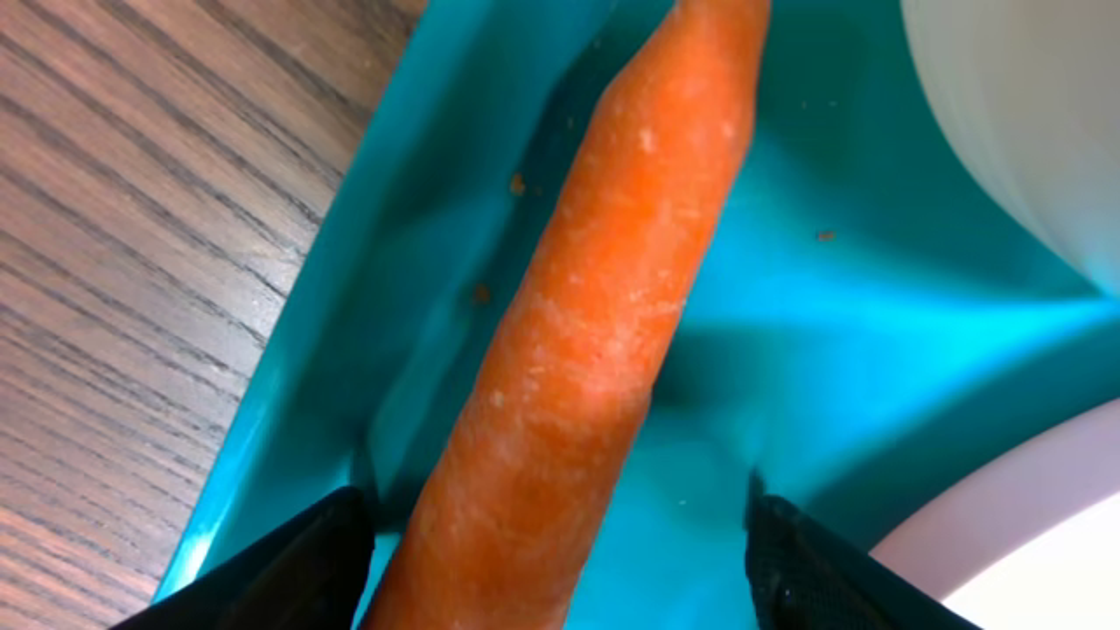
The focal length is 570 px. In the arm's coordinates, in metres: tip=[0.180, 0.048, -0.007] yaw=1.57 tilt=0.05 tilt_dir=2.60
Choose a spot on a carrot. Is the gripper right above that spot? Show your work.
Carrot: at (483, 569)
Where the gripper would land: (555, 501)
Error right in the picture ≈ -0.009 m
Error up in the picture ≈ 0.013 m (measured in the arm's xy plane; from this camera angle, the point appears below the landing spot)
Picture right, in the arm's axes = (cos(yaw), sin(yaw)) = (cos(1.57), sin(1.57)) = (0.001, 1.000)
Picture up, in the arm's axes = (-sin(yaw), cos(yaw)) = (-1.000, 0.001)
Move = error right × picture right + error up × picture up = -0.009 × (0.001, 1.000) + 0.013 × (-1.000, 0.001) = (-0.013, -0.009) m
New position = tip + move = (0.180, 0.048) + (-0.013, -0.009) = (0.167, 0.039) m
Distance to move = √((-0.013)² + (-0.009)²) = 0.016 m
Lined up (within 0.02 m)? 0.016 < 0.02, so yes
